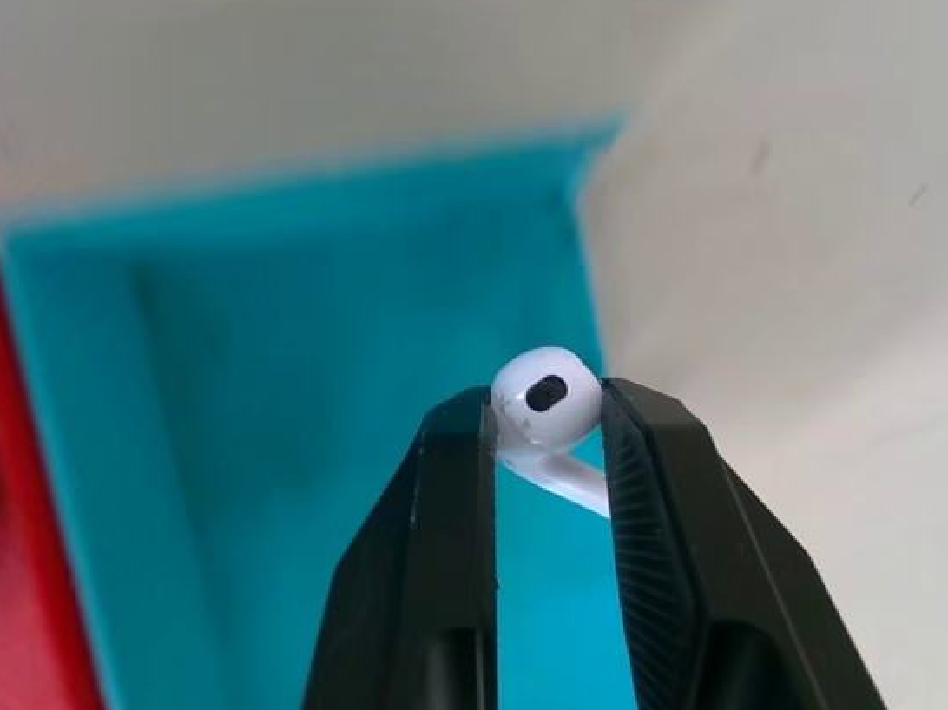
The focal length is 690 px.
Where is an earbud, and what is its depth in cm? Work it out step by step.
Pixel: (547, 396)
Edges: (544, 347), (552, 491)
Apparent size = sqrt((552 - 544)^2 + (491 - 347)^2) = 144 px
Physical size: about 2.1 cm
Depth = focal length * physical size / apparent size = 690 * 2.1 / 144 = 10.1 cm
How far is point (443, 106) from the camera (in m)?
0.12
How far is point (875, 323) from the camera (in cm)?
13.5
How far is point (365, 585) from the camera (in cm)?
6.4
